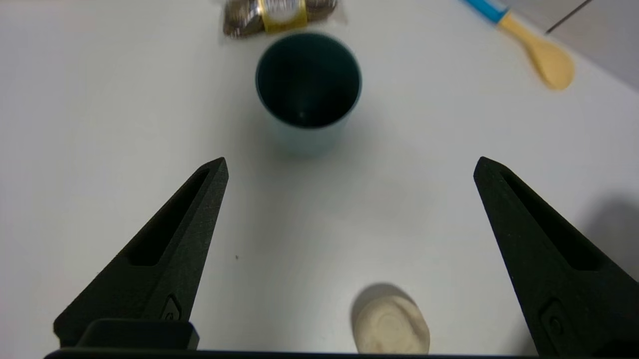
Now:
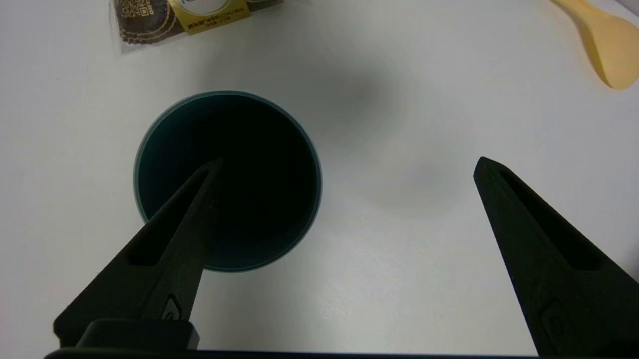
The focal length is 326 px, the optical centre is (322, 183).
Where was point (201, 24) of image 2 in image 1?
[276, 26]
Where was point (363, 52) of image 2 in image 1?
[380, 53]
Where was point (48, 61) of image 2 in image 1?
[173, 44]
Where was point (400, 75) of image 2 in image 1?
[405, 69]
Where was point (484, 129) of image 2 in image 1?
[465, 109]
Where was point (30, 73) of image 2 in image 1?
[160, 50]
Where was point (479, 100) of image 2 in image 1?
[460, 89]
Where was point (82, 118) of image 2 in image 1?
[189, 80]
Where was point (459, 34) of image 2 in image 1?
[444, 46]
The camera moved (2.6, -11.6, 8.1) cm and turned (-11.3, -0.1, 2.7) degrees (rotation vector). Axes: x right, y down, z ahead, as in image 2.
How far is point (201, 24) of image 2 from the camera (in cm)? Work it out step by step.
Match in image 1: (276, 26)
Lens distortion: small
Corrected for the turn = (276, 26) rotated by (11.3, 0.1, -2.7) degrees = (261, -60)
Parallax in y = -60 − 24 = -84 px
Pixels from centre = -60 − 183 = -243 px
Depth = (focal length × move down − pixels from centre × move ahead) / parallax = (326 × (-11.6) − (-243) × 8.1) / (-84) = (-3781.6 − (-1968.3)) / (-84) = -1813.3 / (-84) = 21.6 cm
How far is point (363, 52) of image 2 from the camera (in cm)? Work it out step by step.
Match in image 1: (380, 53)
Lens distortion: small
Corrected for the turn = (380, 53) rotated by (11.3, 0.1, -2.7) degrees = (378, -32)
Parallax in y = -32 − 52 = -84 px
Pixels from centre = -32 − 183 = -215 px
Depth = (focal length × move down − pixels from centre × move ahead) / parallax = (326 × (-11.6) − (-215) × 8.1) / (-84) = (-3781.6 − (-1741.5)) / (-84) = -2040.1 / (-84) = 24.3 cm
